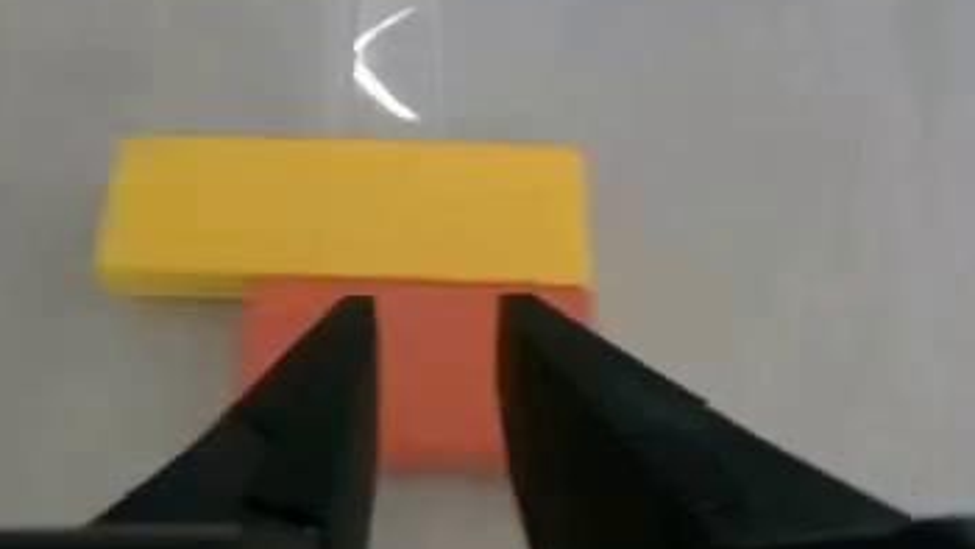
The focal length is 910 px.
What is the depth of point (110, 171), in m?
0.19
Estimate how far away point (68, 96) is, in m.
0.20
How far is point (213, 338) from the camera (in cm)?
17.0
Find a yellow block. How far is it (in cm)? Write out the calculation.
Location: (238, 210)
Endpoints: (104, 217), (583, 217)
Size in the image = 583 - 104 = 479 px
True size ≈ 8.7 cm
Distance from the camera = focal length · true size / size in the image = 910 · 8.7 / 479 = 16.5 cm
